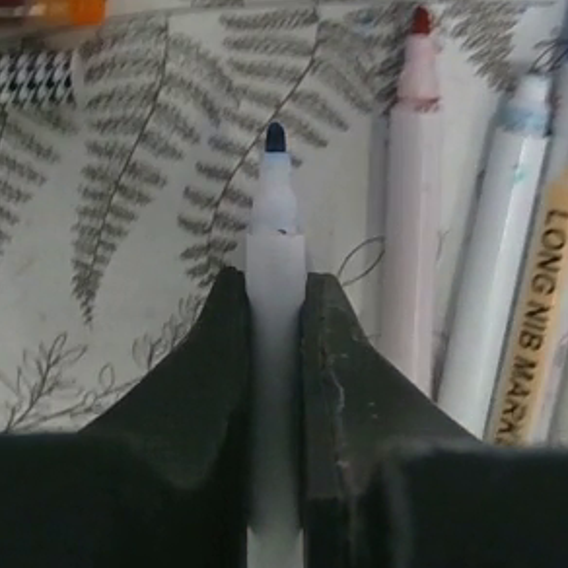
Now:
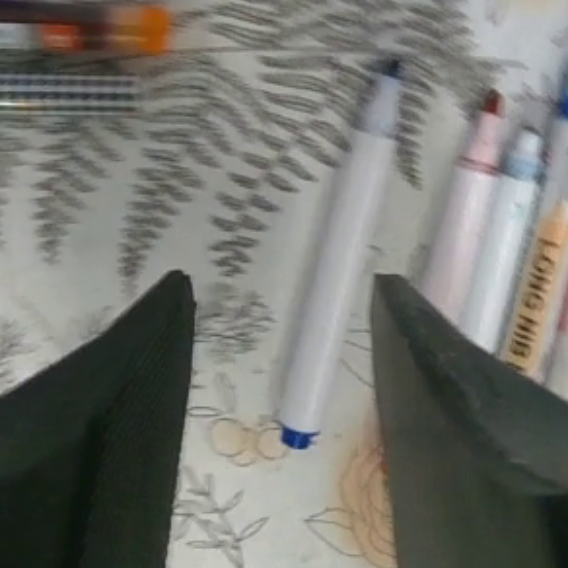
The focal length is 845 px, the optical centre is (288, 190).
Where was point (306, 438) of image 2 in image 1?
hidden
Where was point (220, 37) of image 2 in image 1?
out of view
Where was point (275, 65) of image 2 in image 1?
[240, 26]
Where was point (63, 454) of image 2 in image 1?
on the gripper
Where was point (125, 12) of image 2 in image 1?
out of view
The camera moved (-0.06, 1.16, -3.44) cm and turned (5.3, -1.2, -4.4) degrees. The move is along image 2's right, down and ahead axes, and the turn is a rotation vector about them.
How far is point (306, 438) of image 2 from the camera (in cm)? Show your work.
Match in image 1: hidden, so can't triangulate
Depth by eye ≈ 18.7 cm
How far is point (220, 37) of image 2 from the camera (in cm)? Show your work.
Match in image 1: out of view, so can't triangulate
Depth by eye ≈ 17.7 cm
